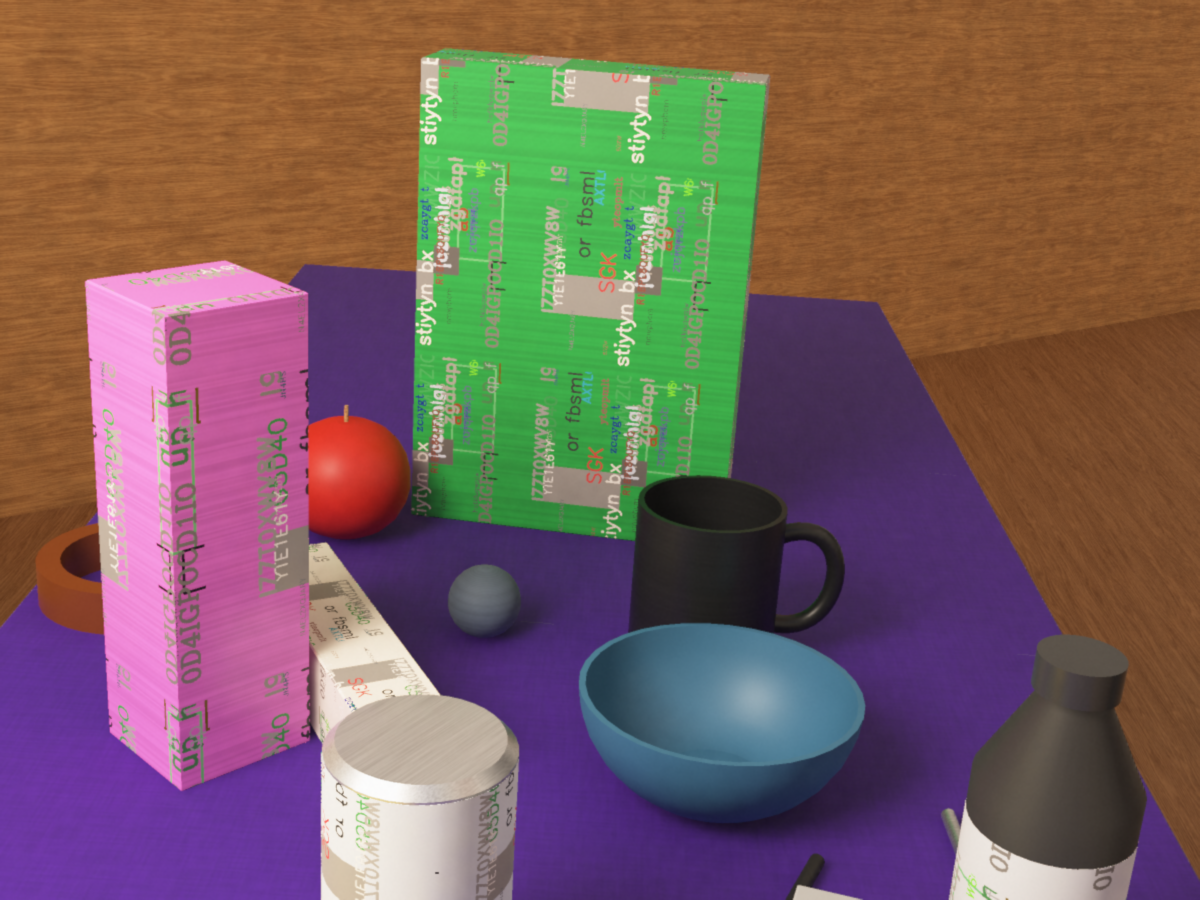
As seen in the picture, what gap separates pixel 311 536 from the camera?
966 millimetres

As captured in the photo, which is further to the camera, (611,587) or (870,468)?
(870,468)

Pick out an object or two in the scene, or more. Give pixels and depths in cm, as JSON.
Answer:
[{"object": "box", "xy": [578, 283], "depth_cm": 93.8}, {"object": "mug", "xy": [720, 560], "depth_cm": 78.3}]

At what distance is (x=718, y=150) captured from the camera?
898mm

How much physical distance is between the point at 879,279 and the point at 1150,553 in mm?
1287

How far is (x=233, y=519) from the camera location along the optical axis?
0.67 m

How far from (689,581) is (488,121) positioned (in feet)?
1.01

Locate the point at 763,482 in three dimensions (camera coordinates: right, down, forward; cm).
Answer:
(11.5, 2.3, 110.1)

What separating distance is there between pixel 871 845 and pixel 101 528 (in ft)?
1.22

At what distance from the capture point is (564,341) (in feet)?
3.12

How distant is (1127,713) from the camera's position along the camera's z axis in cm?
257.0

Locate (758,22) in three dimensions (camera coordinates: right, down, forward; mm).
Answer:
(377, -1016, 3709)

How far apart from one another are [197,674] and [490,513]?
0.34m

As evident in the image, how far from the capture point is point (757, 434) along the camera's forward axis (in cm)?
119.5

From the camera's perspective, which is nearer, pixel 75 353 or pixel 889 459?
pixel 889 459

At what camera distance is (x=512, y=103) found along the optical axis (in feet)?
2.98

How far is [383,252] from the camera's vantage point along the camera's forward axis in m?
3.32

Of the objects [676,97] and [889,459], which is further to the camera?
[889,459]
